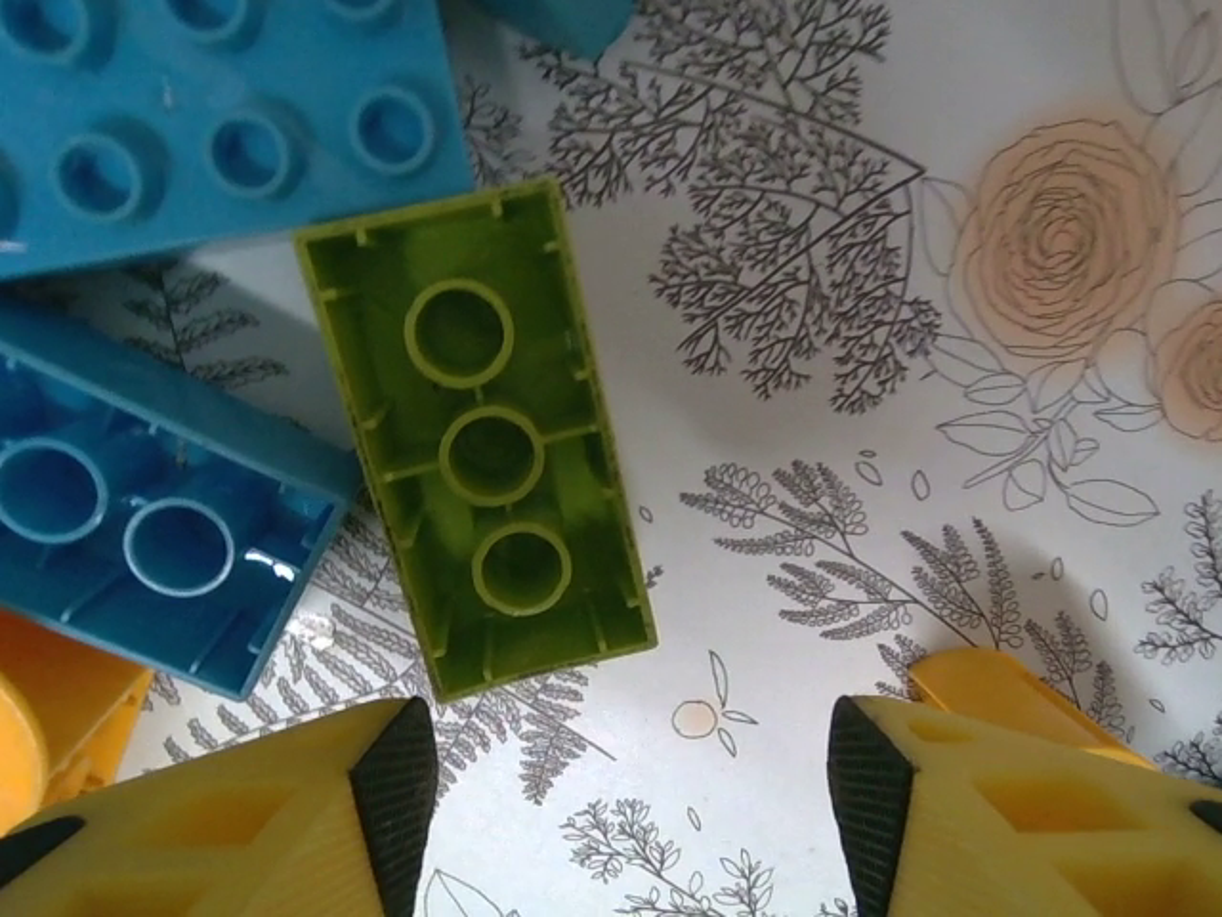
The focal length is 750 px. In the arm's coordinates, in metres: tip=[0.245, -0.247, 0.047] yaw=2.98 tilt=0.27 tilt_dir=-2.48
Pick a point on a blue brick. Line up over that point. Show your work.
Blue brick: pixel (153, 516)
Spot straight below the gripper: (615, 683)
Gap right in the picture ~ -0.057 m
Gap up in the picture ~ 0.028 m
Picture right, in the arm's axes = (cos(yaw), sin(yaw)) = (cos(2.98), sin(2.98)) = (-0.987, 0.161)
Picture up, in the arm's axes = (-sin(yaw), cos(yaw)) = (-0.161, -0.987)
Move = gap right * picture right + gap up * picture up = -0.057 * (-0.987, 0.161) + 0.028 * (-0.161, -0.987) = (0.052, -0.037) m
Goal = tip + move = (0.245, -0.247) + (0.052, -0.037) = (0.297, -0.284) m
Length of the move = sqrt(0.052**2 + (-0.037)**2) = 0.064 m
Lined up before moving (within 0.02 m)? 0.064 >= 0.02, so no
